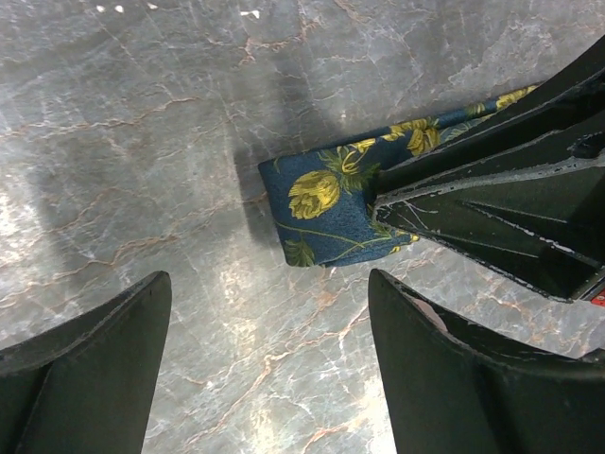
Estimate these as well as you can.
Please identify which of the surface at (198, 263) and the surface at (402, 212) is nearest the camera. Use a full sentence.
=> Checking the surface at (198, 263) against the surface at (402, 212), the one with less depth is the surface at (402, 212).
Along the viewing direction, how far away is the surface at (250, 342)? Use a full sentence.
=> The range from the camera to the surface at (250, 342) is 0.217 m.
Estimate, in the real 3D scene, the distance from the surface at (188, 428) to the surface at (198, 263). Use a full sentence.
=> The real-world distance between the surface at (188, 428) and the surface at (198, 263) is approximately 0.089 m.
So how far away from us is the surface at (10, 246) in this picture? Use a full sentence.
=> From the lens, the surface at (10, 246) is about 0.157 m away.
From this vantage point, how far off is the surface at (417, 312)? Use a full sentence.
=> The surface at (417, 312) sits 0.102 m from the camera.
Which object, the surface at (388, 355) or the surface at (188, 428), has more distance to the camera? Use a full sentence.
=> Ranking the surface at (388, 355) and the surface at (188, 428) by depth, the farther comes out as the surface at (188, 428).
